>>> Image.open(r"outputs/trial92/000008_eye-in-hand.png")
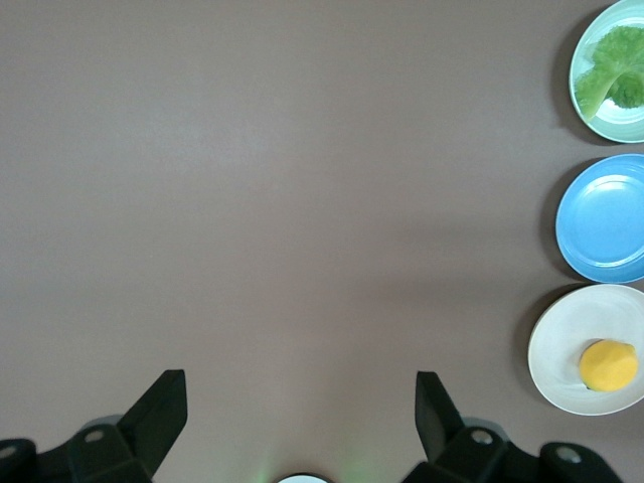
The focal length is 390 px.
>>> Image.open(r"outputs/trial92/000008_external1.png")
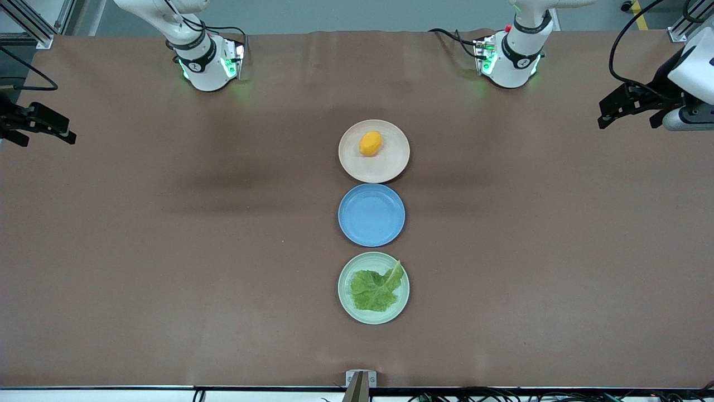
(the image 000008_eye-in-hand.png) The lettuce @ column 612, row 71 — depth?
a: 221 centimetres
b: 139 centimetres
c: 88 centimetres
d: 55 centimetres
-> d
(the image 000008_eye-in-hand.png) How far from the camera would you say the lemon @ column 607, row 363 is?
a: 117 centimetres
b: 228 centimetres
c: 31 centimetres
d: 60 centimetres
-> d
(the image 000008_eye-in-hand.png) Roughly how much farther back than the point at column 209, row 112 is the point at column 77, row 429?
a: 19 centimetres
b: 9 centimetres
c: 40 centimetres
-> b
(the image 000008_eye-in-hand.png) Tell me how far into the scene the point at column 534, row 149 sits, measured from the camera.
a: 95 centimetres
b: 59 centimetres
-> b
